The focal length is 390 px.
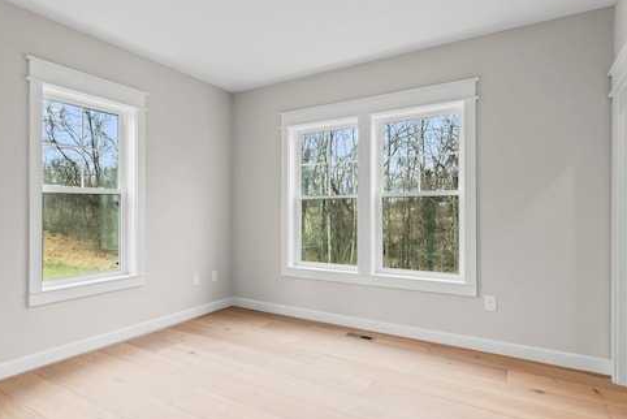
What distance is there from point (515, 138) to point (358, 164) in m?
1.36

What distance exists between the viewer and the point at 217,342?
3.34 m

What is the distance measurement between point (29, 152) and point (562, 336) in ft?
13.8

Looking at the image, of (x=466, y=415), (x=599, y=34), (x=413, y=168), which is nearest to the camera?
(x=466, y=415)

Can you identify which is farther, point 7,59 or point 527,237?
point 527,237

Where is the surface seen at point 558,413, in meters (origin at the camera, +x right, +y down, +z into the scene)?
(1.41, 1.19, 2.38)

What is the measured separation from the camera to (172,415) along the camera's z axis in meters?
2.11

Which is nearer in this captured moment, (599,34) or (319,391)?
(319,391)

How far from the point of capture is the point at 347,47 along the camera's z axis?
3502 mm

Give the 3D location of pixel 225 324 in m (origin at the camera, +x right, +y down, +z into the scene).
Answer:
(-0.91, 1.19, 3.87)

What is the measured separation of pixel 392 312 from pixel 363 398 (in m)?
1.37

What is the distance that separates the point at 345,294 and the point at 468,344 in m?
1.17

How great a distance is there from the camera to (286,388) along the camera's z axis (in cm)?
253

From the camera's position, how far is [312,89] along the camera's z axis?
4170 millimetres

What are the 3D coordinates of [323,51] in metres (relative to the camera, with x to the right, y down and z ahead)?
(0.07, -1.44, 3.56)

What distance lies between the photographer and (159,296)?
367 cm

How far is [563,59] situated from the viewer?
3112 millimetres

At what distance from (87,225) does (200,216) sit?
1.27 metres

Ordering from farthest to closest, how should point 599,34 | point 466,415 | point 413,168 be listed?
1. point 413,168
2. point 599,34
3. point 466,415

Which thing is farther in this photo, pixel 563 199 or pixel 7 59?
pixel 563 199

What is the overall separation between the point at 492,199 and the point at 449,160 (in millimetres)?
524

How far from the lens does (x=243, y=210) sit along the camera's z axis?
4588 mm

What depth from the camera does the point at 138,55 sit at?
11.4 ft
